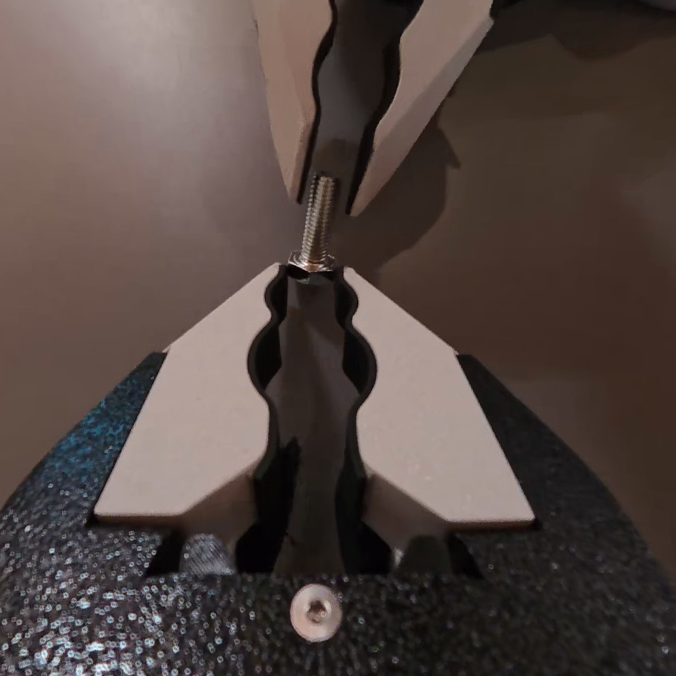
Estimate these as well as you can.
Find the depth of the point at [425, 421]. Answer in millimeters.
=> The depth is 81 mm.
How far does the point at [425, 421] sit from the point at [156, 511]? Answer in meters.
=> Around 0.047 m, point to point.
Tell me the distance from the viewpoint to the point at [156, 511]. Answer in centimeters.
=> It's about 6.4 cm away.
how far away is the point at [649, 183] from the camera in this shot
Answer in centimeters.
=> It's roughly 17.9 cm from the lens.
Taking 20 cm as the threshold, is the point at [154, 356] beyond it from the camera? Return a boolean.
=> False
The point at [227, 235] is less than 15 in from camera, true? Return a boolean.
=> True
